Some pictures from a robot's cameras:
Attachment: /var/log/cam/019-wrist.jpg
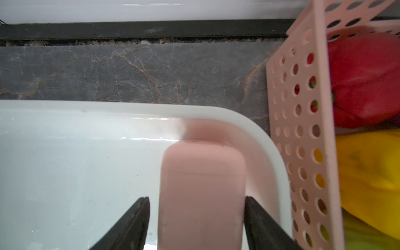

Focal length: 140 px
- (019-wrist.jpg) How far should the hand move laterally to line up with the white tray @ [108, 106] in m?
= 0.060 left
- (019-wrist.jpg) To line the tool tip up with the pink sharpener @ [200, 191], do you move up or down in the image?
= up
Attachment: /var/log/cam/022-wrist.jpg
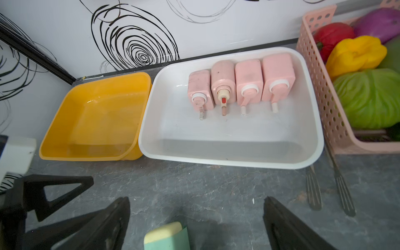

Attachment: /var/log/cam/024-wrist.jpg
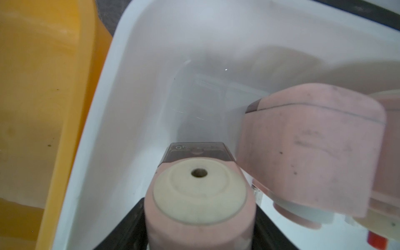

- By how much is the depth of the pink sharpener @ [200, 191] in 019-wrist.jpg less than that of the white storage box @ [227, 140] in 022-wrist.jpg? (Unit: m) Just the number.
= 0.253
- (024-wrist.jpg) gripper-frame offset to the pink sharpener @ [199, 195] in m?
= 0.001 right; 0.031 up; 0.018 back
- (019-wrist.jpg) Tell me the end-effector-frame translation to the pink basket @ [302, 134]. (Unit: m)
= 0.079 right; 0.035 up; 0.028 forward
